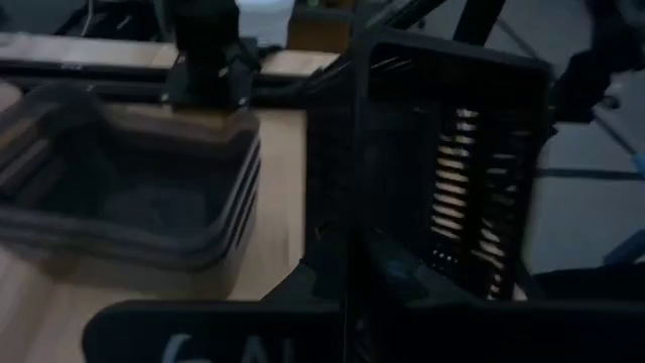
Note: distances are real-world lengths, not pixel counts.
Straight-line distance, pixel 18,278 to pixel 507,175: 40.1 centimeters.
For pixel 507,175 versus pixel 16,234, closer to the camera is pixel 507,175.
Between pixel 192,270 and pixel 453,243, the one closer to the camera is pixel 453,243.
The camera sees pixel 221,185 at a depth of 35.1 centimeters.
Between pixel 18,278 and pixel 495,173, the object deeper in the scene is pixel 18,278.
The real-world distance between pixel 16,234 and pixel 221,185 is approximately 16.9 centimeters.
